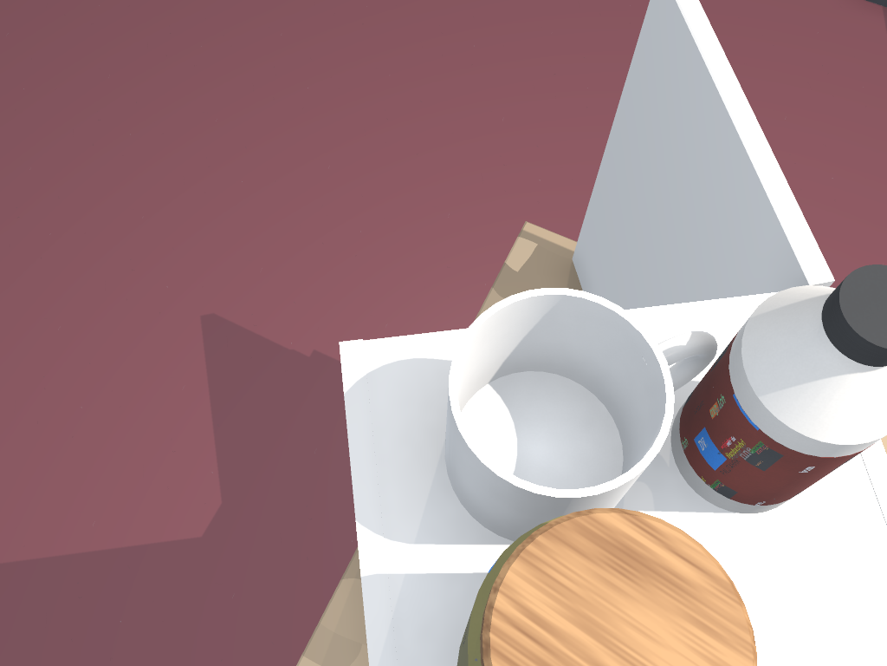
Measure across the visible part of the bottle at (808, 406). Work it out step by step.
Physical span: about 6.2 cm
Opposite edges: (749, 318), (845, 462)
Apparent span = sqrt((845 - 749)^2 + (462 - 318)^2) = 173 px
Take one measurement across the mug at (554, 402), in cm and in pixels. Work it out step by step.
Physical span: about 11.1 cm
Opposite edges: (483, 526), (613, 303)
Apparent span = sqrt((613 - 483)^2 + (526 - 303)^2) = 258 px
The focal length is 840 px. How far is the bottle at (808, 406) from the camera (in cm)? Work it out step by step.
Distance from the camera = focal length * physical span / apparent span = 840 * 6.2 / 173 = 30.1 cm
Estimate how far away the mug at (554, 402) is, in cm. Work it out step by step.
Distance from the camera = focal length * physical span / apparent span = 840 * 11.1 / 258 = 36.1 cm
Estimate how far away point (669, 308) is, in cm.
42.1
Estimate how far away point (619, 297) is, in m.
0.724
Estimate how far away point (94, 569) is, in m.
1.367
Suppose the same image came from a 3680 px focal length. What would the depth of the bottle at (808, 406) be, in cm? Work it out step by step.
Distance from the camera = focal length * physical span / apparent span = 3680 * 6.2 / 173 = 131.9 cm
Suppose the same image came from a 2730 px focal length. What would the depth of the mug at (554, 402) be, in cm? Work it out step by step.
Distance from the camera = focal length * physical span / apparent span = 2730 * 11.1 / 258 = 117.5 cm
